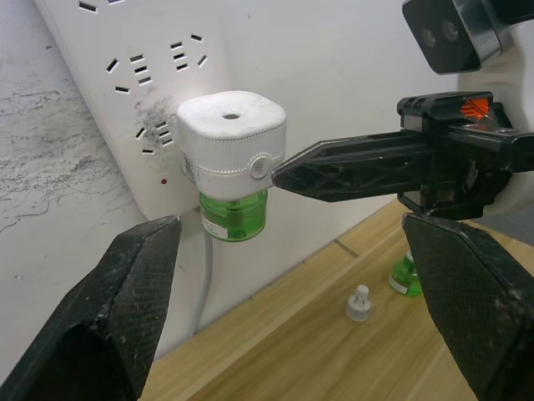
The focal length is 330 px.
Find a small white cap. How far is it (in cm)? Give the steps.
Pixel: (359, 305)
Edge pixels: (347, 303), (370, 303)
Span in the image = 370 - 347 = 23 px
Physical span ≈ 2.5 cm
Depth = focal length * physical span / span in the image = 330 * 2.5 / 23 = 35.9 cm
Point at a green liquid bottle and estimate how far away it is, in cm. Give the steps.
Pixel: (236, 220)
Edge pixels: (202, 219), (265, 215)
Span in the image = sqrt((265 - 202)^2 + (219 - 215)^2) = 63 px
Physical span ≈ 3.8 cm
Depth = focal length * physical span / span in the image = 330 * 3.8 / 63 = 19.9 cm
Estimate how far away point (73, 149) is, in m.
0.193
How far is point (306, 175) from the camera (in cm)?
14.9
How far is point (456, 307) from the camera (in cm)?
7.5
